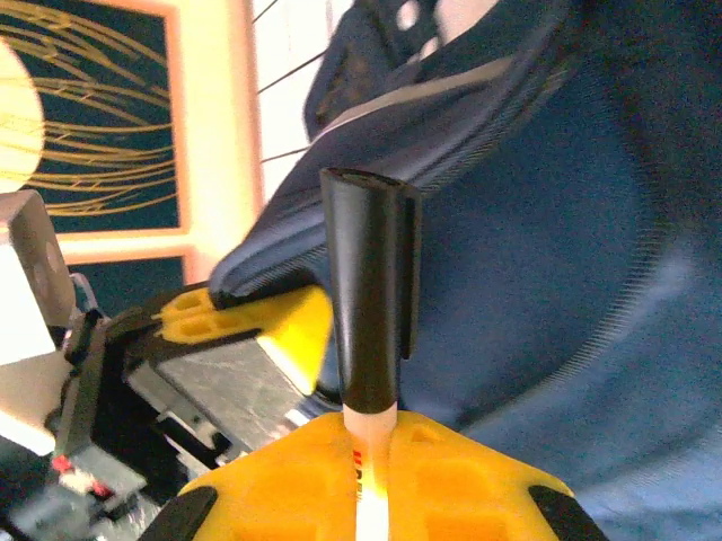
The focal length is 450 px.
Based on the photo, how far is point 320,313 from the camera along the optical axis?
18.1cm

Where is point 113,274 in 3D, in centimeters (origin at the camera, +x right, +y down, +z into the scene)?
(-36.0, -0.1, 64.4)

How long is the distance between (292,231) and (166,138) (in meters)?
0.62

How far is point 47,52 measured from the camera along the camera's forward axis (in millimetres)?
572

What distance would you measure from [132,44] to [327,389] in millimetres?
650

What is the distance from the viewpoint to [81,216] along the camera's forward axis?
613mm

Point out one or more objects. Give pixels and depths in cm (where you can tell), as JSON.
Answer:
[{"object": "black cap", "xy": [366, 292], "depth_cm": 6.9}, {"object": "blue fabric", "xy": [564, 282]}]

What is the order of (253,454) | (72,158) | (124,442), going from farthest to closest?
(72,158), (124,442), (253,454)

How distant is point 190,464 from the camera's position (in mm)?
165

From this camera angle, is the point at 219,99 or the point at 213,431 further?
the point at 219,99

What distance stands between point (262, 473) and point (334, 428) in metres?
0.02

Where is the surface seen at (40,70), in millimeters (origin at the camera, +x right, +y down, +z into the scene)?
(-414, -265, 569)

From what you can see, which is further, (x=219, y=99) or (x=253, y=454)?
(x=219, y=99)

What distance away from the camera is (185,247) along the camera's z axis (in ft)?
2.29

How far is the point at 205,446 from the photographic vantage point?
0.562ft

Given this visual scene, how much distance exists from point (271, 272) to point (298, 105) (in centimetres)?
46.8

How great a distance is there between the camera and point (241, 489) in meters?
0.06

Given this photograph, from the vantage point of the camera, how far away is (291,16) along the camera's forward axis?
1.824 ft
